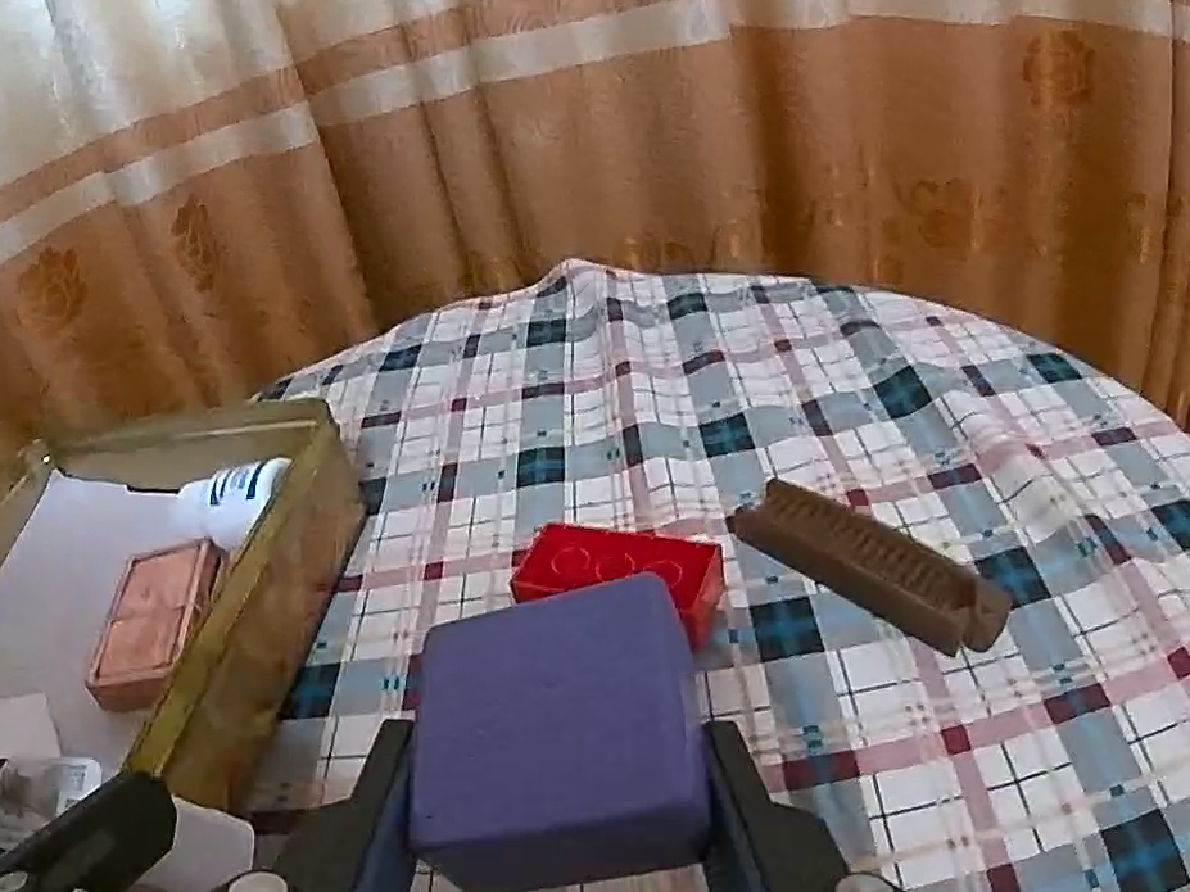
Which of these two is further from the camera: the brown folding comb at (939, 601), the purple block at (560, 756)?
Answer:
brown folding comb
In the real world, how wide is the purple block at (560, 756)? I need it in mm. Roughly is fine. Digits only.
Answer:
38
